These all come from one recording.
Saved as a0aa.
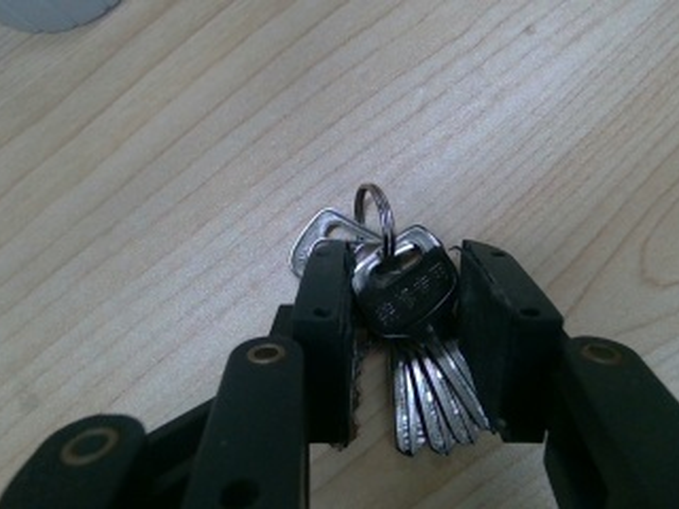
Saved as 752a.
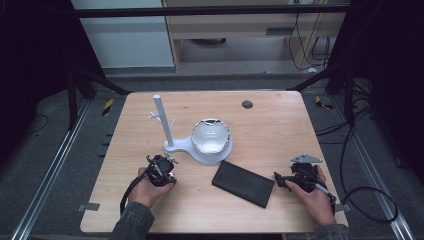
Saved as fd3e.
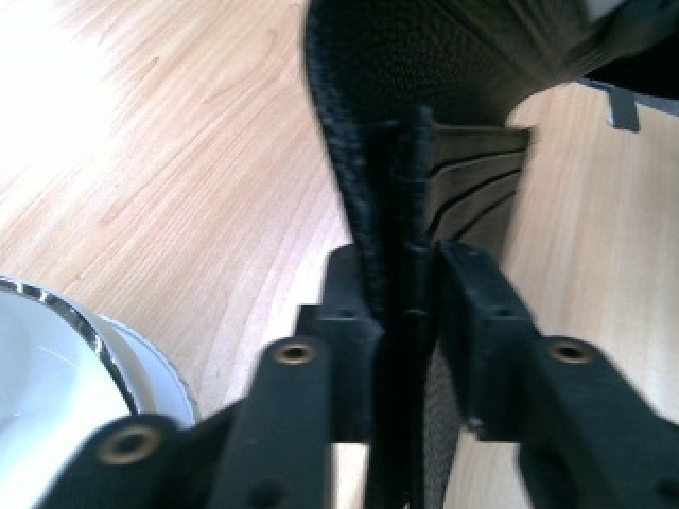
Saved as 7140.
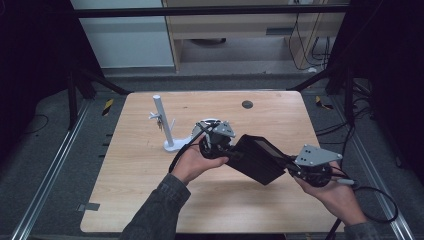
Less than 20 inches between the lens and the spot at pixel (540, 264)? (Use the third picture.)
yes

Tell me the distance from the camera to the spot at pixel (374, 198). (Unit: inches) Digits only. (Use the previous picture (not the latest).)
3.3

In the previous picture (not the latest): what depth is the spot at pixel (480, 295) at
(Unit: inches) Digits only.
3.2

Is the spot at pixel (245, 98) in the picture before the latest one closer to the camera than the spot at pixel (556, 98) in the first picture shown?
no

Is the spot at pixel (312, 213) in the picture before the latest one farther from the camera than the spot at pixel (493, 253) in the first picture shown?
yes

